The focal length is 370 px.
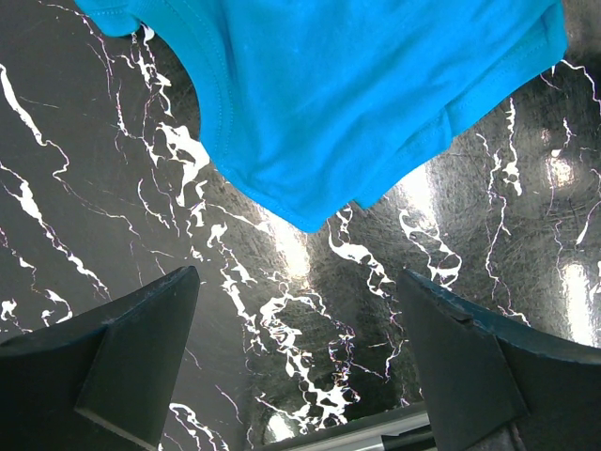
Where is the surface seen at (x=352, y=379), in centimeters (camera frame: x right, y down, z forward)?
(4.6, 13.7, 33.3)

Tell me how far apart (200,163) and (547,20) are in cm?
22.5

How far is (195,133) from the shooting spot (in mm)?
246

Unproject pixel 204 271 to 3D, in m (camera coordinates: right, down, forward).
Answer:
(-0.077, 0.033, 0.287)

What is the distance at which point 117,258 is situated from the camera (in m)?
0.282

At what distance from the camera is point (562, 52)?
0.682ft

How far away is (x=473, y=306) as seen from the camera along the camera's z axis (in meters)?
0.102

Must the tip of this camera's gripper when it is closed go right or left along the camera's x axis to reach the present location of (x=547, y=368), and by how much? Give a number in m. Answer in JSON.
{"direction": "right", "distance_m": 0.042}

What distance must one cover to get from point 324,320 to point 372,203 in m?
0.111

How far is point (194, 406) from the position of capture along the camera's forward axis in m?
0.344

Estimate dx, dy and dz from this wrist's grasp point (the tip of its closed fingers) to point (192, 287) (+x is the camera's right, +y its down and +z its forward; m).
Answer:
(-0.040, 0.003, -0.008)

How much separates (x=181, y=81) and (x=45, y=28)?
8.5cm

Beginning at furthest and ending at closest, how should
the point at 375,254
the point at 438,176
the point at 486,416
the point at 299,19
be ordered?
the point at 375,254 → the point at 438,176 → the point at 299,19 → the point at 486,416

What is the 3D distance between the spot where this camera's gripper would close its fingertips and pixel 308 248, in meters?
0.132

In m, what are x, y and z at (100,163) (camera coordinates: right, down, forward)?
(-0.140, -0.046, 0.253)

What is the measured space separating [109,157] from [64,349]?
21.8 centimetres

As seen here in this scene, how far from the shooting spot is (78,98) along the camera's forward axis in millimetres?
236

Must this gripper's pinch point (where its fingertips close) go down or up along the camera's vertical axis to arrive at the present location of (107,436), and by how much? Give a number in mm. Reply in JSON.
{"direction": "down", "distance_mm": 27}

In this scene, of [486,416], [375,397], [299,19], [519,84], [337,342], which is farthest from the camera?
[375,397]

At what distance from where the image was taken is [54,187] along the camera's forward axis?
0.259 metres

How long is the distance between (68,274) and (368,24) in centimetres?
28.0

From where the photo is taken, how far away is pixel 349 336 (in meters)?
0.314

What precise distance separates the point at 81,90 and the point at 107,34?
4.1 centimetres

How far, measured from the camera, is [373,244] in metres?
0.280

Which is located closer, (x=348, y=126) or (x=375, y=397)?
(x=348, y=126)

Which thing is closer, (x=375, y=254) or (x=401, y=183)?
(x=401, y=183)

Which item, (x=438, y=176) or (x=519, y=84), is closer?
(x=519, y=84)
